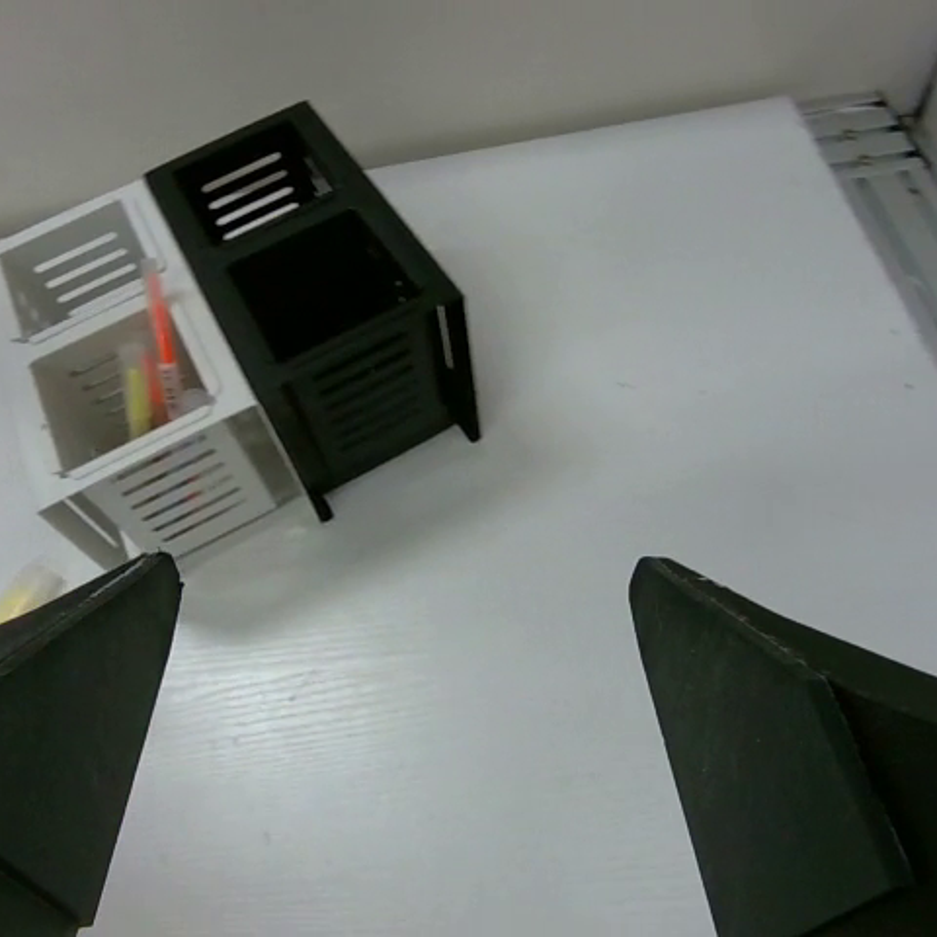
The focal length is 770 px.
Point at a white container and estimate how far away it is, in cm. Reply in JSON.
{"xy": [61, 291], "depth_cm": 45.8}
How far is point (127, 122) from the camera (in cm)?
56.7
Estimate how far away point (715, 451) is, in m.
0.436
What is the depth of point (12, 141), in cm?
57.2
